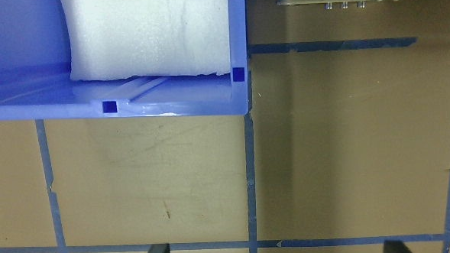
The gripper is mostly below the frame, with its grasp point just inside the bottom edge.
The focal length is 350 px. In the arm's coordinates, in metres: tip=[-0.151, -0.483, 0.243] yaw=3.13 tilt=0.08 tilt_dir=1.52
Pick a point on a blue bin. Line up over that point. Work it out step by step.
Blue bin: at (38, 90)
Where the gripper would land: (259, 131)
Offset right in the picture ≈ -0.196 m
Offset up in the picture ≈ 0.059 m
Picture right, in the arm's axes = (cos(yaw), sin(yaw)) = (cos(3.13), sin(3.13)) = (-1.000, 0.012)
Picture up, in the arm's axes = (-sin(yaw), cos(yaw)) = (-0.012, -1.000)
Move = offset right × picture right + offset up × picture up = -0.196 × (-1.000, 0.012) + 0.059 × (-0.012, -1.000) = (0.195, -0.061) m
Goal = tip + move = (-0.151, -0.483) + (0.195, -0.061) = (0.044, -0.544) m
Length of the move = √(0.195² + (-0.061)²) = 0.204 m
Lined up before the move (within 0.02 m)? 0.204 ≥ 0.02, so no
